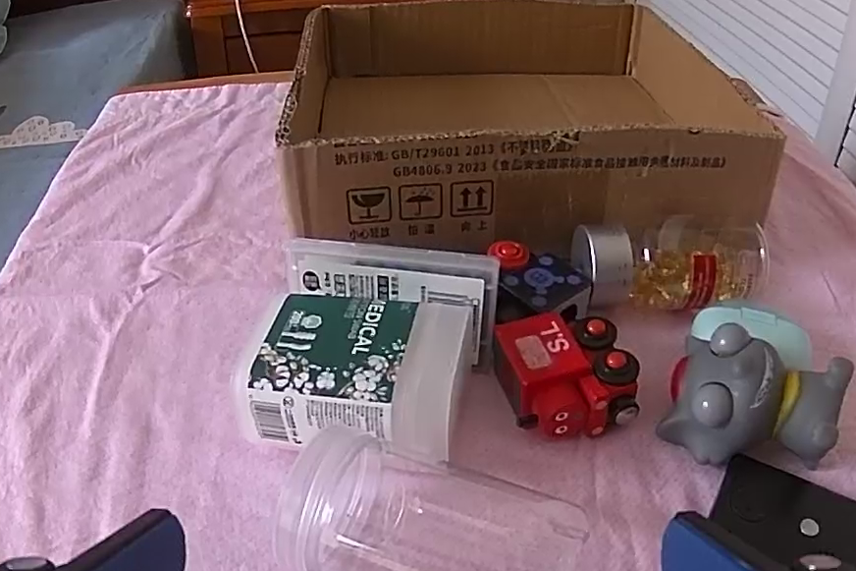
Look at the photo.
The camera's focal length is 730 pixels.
### A guess about which side of the grey elephant toy the red toy train is on turned out incorrect. Which side was guessed, left or right?
Right

### For the longest reach from an image edge to the cardboard box at <610, 146>, should the arm enter from the left or right edge?
Left

